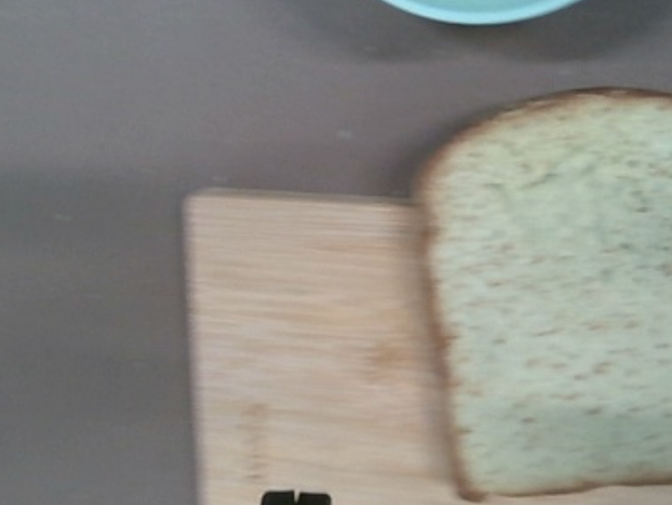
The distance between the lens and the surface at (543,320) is 24.7 cm.
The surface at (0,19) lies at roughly 29.1 cm from the camera.
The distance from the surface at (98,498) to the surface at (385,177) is 21.6 cm.
